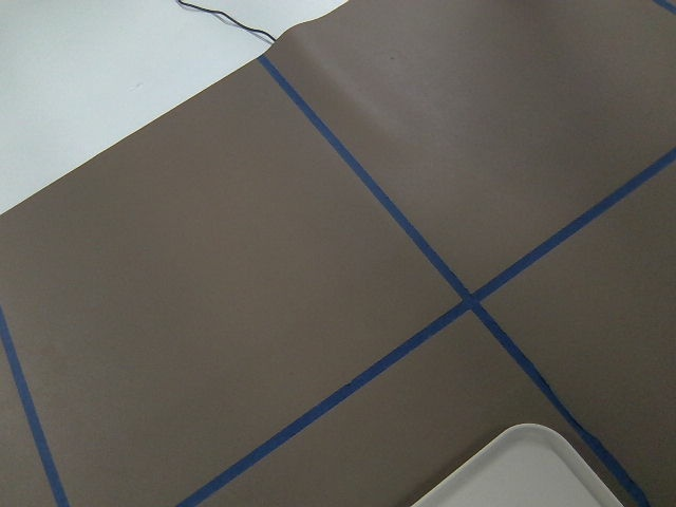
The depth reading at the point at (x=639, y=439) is 15 inches.
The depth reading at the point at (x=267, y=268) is 19 inches.
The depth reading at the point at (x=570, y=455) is 15 inches.
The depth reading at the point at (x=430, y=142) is 21 inches.
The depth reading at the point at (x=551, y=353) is 17 inches.
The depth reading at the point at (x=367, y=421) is 17 inches.
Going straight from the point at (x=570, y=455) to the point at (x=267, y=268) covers 12 inches.
